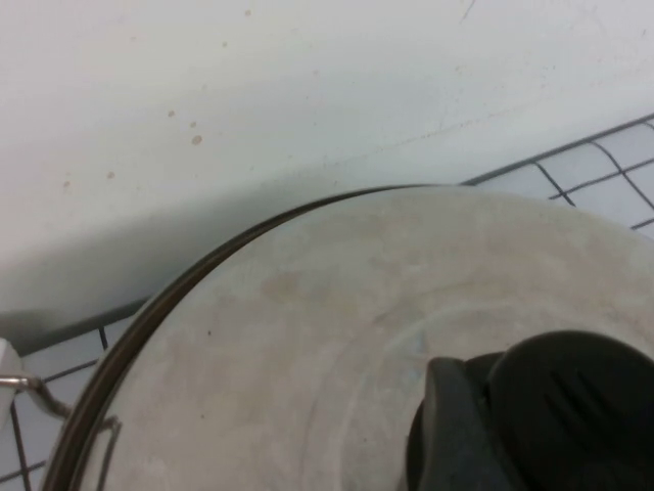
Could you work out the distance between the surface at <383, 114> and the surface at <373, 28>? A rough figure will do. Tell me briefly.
They're about 7 cm apart.
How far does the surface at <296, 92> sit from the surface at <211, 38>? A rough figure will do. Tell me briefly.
The distance is about 6 cm.
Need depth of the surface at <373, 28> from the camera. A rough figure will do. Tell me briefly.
31 cm from the camera.
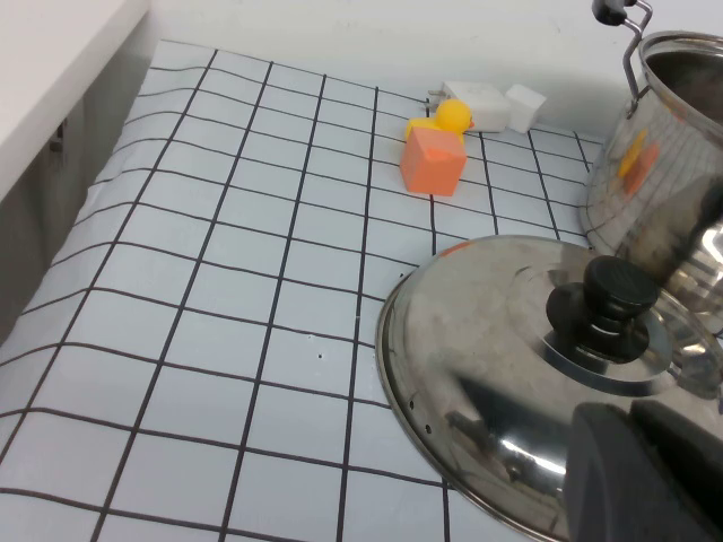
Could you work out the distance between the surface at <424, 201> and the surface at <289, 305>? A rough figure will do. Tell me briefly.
They're about 17 cm apart.
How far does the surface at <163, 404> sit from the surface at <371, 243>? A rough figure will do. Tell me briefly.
The distance is about 19 cm.
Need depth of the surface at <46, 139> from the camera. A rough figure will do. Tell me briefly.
46 cm from the camera.
